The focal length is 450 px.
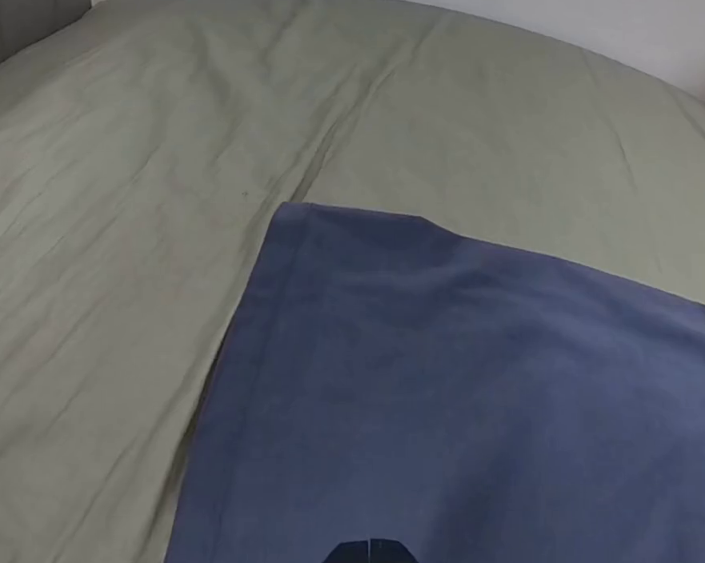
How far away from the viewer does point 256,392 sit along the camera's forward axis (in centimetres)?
18.9

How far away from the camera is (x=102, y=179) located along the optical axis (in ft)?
0.957

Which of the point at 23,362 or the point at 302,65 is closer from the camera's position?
the point at 23,362

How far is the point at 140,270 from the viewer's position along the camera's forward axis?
233mm

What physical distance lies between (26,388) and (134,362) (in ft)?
0.186

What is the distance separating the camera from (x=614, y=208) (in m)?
0.343

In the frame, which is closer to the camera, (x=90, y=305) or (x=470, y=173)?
(x=90, y=305)

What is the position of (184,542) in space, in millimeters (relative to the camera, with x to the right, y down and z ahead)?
(-63, 93, 140)

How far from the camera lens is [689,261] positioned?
0.313 metres

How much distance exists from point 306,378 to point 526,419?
10.2cm

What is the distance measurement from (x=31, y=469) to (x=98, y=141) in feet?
0.893

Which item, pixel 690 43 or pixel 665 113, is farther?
pixel 690 43

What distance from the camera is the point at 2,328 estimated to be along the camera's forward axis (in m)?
0.198

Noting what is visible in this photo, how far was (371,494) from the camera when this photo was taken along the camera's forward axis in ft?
0.526

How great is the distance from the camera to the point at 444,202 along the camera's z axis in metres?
0.305

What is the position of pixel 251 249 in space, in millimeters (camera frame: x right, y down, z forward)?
(-56, -18, 251)

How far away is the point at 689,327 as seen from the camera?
252mm

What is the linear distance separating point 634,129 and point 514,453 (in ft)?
1.695

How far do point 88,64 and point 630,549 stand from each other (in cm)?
66.9

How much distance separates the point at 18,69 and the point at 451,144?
1.942ft

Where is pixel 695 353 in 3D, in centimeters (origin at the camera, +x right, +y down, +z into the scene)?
(22.3, 3.8, 23.9)

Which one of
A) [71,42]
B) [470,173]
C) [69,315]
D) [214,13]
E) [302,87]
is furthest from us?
[214,13]

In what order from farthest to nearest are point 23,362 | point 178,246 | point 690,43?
point 690,43 > point 178,246 > point 23,362
